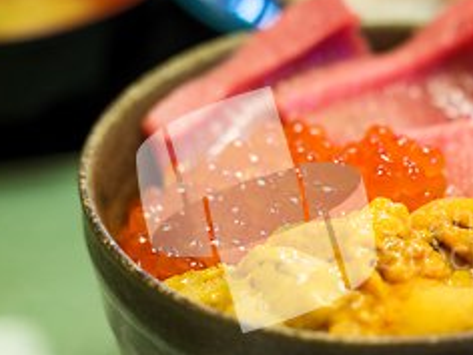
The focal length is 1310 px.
<question>how far between the salmon roe @ (307,145) and the raw tuna slice @ (415,79)
Measure in inches. Just the number.</question>
<answer>2.1</answer>
<question>how far between the spot at pixel (257,85) and the spot at pixel (171,317)
Measure in inches. Just the number.</question>
<answer>3.8</answer>
<question>how far between the spot at pixel (397,239) and the spot at pixel (165,311)
Measure in inches. Just the number.</question>
<answer>1.9</answer>
